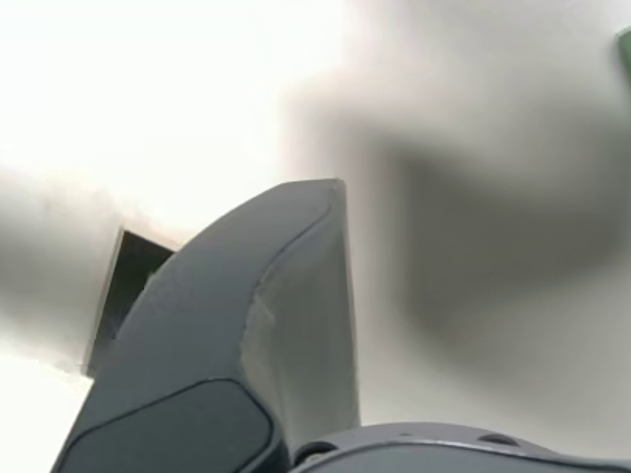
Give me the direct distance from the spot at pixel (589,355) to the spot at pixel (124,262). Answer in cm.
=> 20.5
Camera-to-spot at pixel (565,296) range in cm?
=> 23.7
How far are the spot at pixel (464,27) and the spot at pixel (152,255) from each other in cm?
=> 15.8
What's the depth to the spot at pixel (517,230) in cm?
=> 22.5
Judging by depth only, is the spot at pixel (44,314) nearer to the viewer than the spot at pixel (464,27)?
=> No.
